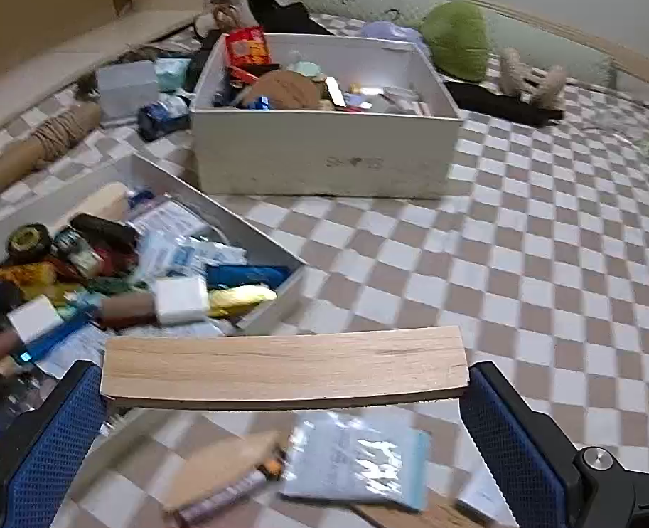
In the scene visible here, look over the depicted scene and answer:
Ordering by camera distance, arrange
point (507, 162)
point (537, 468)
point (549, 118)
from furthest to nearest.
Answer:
point (549, 118), point (507, 162), point (537, 468)

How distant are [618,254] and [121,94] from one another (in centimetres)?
68.8

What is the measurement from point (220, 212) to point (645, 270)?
1.663ft

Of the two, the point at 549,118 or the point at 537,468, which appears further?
the point at 549,118

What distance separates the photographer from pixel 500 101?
0.69 m

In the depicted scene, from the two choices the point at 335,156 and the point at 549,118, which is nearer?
the point at 335,156

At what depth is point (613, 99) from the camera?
2.627ft

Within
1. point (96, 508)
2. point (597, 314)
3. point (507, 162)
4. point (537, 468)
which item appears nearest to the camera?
point (537, 468)

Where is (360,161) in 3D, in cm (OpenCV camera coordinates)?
(4.1, -11.2, 47.5)

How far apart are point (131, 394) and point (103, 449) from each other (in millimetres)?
188

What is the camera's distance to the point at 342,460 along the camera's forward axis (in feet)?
0.89

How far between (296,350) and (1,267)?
1.236ft

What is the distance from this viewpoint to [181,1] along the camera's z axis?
89.2 centimetres

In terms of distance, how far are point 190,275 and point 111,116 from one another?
35.4 cm

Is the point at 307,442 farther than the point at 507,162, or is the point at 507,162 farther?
the point at 507,162

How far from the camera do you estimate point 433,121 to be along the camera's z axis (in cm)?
44.3

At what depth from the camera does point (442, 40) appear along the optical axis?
746mm

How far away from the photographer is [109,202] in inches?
16.32

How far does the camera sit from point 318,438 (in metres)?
0.28

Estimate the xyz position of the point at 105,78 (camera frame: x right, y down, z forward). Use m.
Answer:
(-0.310, -0.265, 0.537)

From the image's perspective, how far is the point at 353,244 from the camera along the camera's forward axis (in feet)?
1.48

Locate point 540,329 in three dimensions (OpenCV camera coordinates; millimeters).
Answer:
(204, 62, 379)

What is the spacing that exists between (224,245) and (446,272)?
0.22 meters
